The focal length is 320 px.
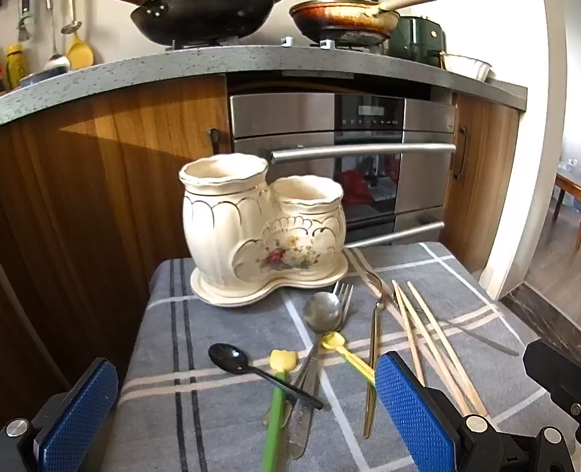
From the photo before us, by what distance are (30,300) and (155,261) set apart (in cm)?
27.3

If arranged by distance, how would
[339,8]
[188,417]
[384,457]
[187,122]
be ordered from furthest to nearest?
[339,8] > [187,122] > [188,417] > [384,457]

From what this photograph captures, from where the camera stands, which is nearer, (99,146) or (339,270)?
(339,270)

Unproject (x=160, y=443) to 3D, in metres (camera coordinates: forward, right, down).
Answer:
(0.193, -0.097, 0.160)

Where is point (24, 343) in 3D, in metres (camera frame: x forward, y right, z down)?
(0.425, -0.505, 0.195)

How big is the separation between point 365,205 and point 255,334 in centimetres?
48.2

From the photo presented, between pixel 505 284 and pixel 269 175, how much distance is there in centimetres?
111.8

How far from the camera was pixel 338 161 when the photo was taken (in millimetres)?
627

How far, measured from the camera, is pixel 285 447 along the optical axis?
7.92 inches

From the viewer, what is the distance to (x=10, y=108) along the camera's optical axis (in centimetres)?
29.8

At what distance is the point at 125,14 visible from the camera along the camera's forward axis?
72.1 centimetres

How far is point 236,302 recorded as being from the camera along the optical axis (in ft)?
1.05

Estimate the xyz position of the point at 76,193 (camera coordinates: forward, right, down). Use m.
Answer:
(0.427, -0.339, -0.078)

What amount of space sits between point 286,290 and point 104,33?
0.96 metres

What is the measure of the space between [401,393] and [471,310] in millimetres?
314

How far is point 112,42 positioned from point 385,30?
2.630ft

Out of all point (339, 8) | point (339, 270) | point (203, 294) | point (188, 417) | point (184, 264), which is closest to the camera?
point (188, 417)

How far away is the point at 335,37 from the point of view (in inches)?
29.47

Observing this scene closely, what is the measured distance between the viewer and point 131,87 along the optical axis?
1.323ft

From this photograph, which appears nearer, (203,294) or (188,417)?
(188,417)

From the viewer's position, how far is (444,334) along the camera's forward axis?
307mm

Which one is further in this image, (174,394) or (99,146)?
(99,146)

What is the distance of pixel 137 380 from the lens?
0.802 feet
